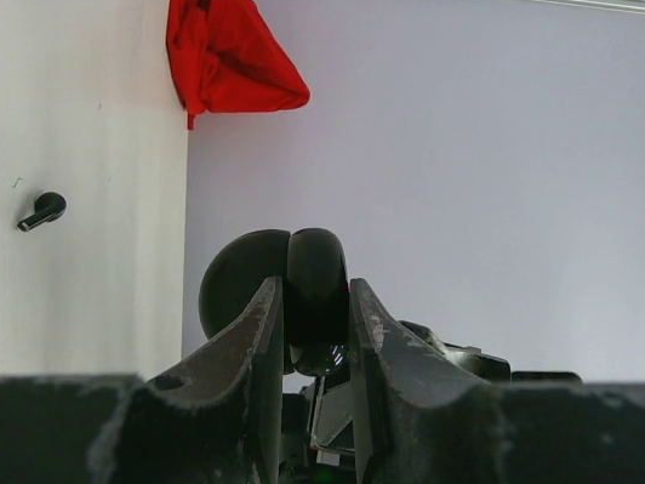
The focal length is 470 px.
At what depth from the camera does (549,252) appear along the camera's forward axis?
878mm

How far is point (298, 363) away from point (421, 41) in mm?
778

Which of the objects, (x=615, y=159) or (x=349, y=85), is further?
(x=615, y=159)

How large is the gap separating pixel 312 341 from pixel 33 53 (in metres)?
0.206

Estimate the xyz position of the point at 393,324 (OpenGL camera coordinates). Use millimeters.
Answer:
(16, -18, -104)

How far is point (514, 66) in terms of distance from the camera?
825 mm

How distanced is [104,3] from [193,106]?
1.026 ft

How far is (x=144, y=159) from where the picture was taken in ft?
1.525

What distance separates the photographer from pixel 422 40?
79.8 cm

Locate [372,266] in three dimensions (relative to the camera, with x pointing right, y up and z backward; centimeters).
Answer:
(8.9, -4.2, -83.6)

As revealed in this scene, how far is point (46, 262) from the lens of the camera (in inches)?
10.28

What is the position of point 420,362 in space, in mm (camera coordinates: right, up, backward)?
(17, -21, -83)

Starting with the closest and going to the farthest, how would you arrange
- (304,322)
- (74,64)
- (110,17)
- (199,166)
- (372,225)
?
1. (304,322)
2. (74,64)
3. (110,17)
4. (199,166)
5. (372,225)

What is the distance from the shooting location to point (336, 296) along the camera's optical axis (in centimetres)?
13.8

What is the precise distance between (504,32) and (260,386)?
0.904 meters

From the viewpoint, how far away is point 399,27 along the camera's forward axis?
0.790 m

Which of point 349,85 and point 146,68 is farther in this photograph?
point 349,85

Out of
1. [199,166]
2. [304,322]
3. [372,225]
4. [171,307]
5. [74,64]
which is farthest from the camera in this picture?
[372,225]

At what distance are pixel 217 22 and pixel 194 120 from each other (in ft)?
0.679

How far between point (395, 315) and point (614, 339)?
0.445 metres

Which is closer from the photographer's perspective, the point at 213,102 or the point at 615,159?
the point at 213,102

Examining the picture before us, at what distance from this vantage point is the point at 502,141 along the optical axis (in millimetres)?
839

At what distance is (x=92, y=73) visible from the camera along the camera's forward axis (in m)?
0.310
